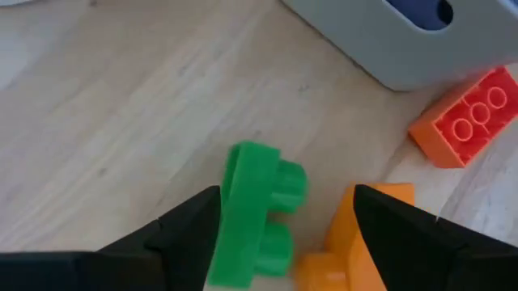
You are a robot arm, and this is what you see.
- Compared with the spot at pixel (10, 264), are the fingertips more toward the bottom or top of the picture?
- The fingertips are closer to the top edge than the spot at pixel (10, 264).
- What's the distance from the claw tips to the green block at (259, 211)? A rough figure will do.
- I estimate 16 mm.
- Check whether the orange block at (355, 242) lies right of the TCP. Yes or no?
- Yes
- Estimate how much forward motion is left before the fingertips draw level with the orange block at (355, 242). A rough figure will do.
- Approx. 5 mm.
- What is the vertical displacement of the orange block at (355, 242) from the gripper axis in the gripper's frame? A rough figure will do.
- That's 29 mm down, gripper frame.
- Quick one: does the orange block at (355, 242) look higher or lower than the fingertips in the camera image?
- In the camera image, the orange block at (355, 242) appears lower than the fingertips.
